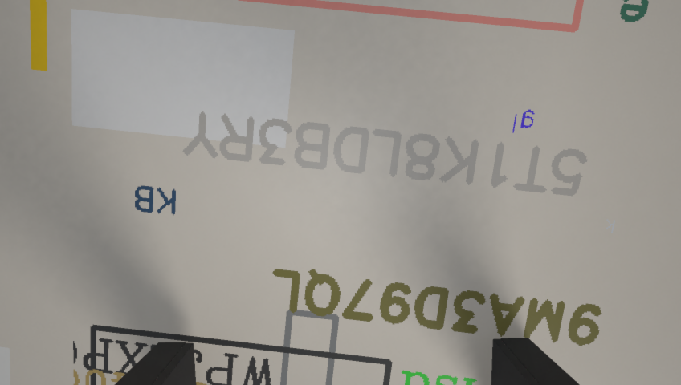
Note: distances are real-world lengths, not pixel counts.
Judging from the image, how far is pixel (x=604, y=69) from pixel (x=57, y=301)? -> about 15.1 cm
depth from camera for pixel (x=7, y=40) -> about 8.8 cm
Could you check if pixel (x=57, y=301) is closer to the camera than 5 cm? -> no
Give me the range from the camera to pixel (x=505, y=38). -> about 8.4 cm
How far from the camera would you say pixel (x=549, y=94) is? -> about 8.5 cm
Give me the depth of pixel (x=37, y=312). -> about 9.8 cm
